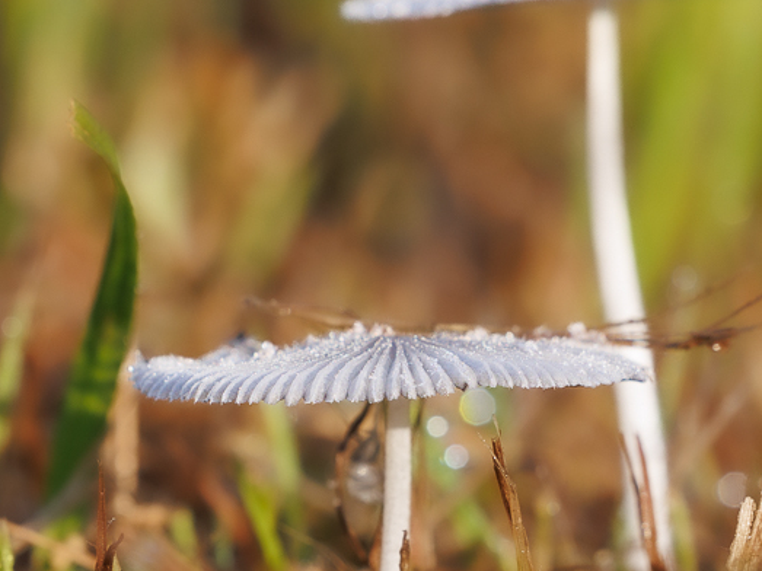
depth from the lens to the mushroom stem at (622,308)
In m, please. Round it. 0.12 m
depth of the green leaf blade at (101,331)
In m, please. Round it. 0.12 m
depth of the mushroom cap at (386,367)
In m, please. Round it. 0.09 m
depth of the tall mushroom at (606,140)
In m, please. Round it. 0.12 m
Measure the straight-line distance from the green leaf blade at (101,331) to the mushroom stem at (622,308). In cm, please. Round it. 3 cm
